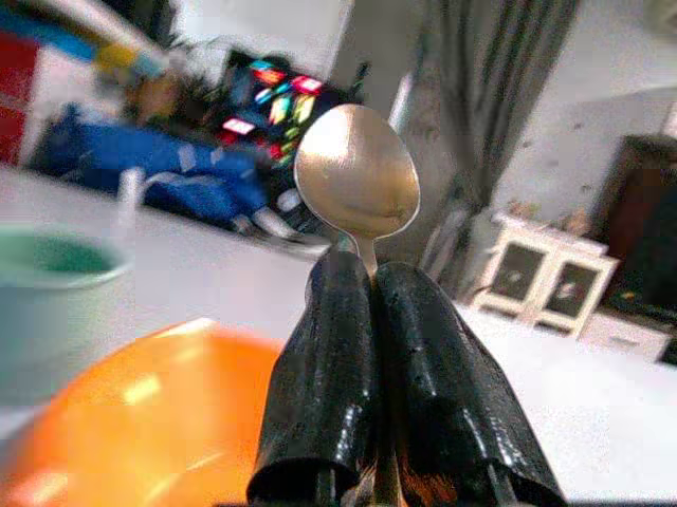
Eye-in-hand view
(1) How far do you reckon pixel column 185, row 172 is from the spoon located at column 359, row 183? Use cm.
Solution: 70.1 centimetres.
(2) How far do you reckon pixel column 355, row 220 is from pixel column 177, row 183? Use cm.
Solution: 69.6 centimetres.
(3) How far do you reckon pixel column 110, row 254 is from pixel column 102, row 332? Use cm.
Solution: 5.2 centimetres.
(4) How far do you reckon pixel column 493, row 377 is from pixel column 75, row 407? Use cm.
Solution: 15.6 centimetres.
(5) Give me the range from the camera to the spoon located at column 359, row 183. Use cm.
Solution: 13.2 centimetres.
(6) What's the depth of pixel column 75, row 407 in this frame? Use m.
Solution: 0.156 metres.
